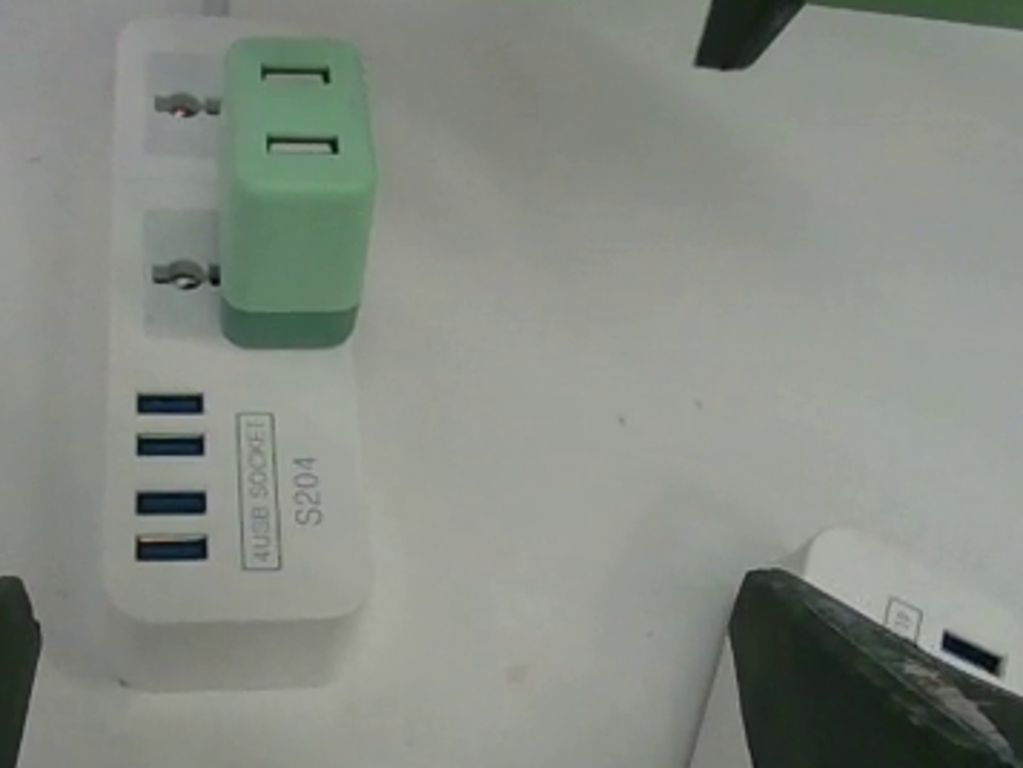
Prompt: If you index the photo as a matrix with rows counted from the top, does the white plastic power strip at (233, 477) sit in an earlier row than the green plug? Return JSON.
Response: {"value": "no"}

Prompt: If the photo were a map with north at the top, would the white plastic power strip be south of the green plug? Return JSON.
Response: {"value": "yes"}

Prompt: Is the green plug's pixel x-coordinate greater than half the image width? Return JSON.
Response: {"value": "no"}

